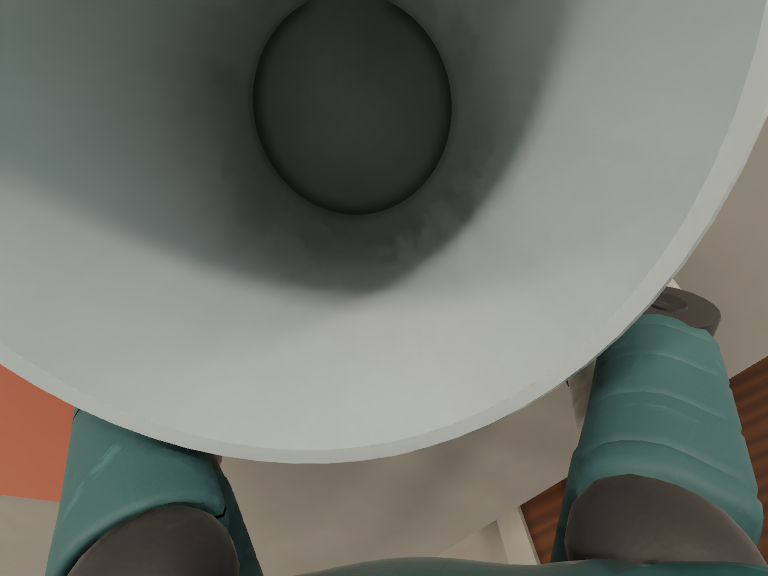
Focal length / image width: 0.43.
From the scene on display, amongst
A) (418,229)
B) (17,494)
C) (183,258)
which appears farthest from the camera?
(17,494)

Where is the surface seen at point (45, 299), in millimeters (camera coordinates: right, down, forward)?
(-46, 2, 48)

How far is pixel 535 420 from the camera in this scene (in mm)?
216

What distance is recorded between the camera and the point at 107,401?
46 millimetres

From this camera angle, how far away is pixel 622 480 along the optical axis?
0.042 metres

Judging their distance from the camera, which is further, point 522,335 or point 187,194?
point 187,194

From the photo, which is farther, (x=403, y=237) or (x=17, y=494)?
(x=17, y=494)

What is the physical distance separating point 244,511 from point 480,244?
0.913ft

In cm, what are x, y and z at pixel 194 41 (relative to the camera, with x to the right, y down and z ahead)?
(-4.6, -6.0, 8.4)

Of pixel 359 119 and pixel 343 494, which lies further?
pixel 343 494

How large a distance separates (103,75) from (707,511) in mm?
108

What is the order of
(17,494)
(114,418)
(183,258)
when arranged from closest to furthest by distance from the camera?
(114,418) → (183,258) → (17,494)

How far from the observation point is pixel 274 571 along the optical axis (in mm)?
294

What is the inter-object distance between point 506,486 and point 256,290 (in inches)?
9.64

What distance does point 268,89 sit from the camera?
0.126m

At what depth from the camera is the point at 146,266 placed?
64 mm

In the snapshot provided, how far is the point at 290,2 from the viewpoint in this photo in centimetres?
11.0

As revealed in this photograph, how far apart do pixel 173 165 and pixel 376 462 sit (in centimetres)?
21.4

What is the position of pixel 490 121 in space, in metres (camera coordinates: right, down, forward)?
(0.028, -0.044, 0.091)

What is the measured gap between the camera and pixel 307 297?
0.284 ft

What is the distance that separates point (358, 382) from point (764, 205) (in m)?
0.207

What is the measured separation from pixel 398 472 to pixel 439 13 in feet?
0.809

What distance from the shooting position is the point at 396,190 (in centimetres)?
14.3
